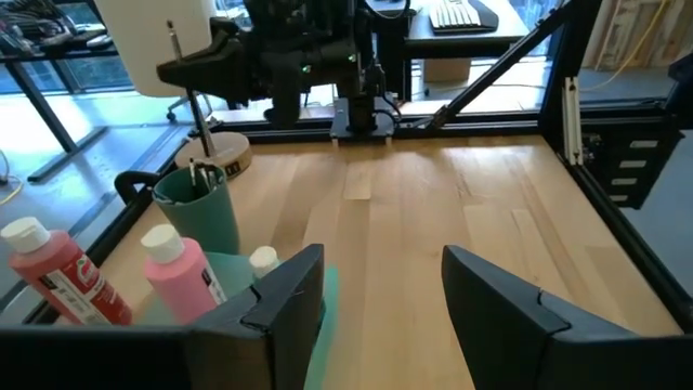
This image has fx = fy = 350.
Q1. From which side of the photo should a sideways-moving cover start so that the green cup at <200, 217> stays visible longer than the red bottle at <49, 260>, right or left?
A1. left

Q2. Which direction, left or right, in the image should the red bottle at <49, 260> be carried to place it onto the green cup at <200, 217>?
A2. right

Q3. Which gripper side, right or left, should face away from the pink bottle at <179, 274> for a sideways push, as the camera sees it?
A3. right

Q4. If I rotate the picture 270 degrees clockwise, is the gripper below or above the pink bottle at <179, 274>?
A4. above

